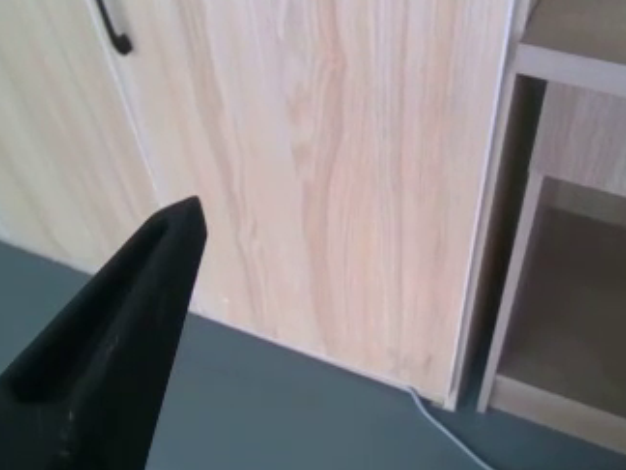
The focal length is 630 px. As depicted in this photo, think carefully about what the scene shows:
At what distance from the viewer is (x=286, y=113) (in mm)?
667

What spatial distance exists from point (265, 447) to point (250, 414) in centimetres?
6.2

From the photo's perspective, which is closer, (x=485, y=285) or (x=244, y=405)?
(x=485, y=285)

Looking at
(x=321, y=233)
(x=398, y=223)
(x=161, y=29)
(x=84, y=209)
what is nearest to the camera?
(x=161, y=29)

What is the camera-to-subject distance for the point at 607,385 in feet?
2.980

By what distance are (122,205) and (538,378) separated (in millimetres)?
657

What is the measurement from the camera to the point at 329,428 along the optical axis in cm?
102.3

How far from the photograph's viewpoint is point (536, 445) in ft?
3.217

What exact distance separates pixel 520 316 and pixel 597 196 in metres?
0.261

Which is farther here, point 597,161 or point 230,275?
point 230,275

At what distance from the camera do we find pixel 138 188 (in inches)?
34.54

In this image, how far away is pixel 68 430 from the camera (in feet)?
0.268

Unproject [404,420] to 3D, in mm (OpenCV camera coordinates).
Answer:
(151, 302, 1021)

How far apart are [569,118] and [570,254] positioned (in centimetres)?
55.9

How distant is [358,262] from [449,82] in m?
0.299

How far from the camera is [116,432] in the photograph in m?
0.094

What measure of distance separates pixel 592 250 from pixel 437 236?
1.568ft

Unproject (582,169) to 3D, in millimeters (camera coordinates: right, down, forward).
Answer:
(256, -62, 579)

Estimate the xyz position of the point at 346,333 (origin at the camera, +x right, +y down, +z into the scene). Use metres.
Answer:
(0.052, 0.145, 0.930)

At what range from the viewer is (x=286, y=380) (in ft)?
3.548

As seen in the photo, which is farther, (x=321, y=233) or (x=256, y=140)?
(x=321, y=233)

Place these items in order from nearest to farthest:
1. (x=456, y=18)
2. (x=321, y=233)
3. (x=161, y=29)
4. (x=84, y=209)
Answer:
(x=456, y=18) → (x=161, y=29) → (x=321, y=233) → (x=84, y=209)

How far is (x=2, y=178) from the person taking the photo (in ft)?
3.354
